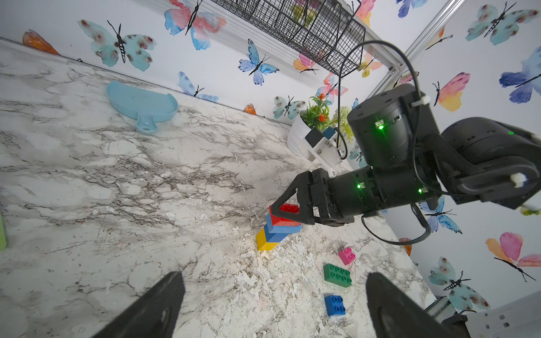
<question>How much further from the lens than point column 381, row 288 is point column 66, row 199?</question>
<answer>Around 21.0 cm.</answer>
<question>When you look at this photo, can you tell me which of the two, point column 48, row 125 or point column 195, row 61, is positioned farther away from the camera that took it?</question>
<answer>Point column 195, row 61.</answer>
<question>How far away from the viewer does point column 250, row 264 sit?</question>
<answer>Around 36.8 cm.</answer>
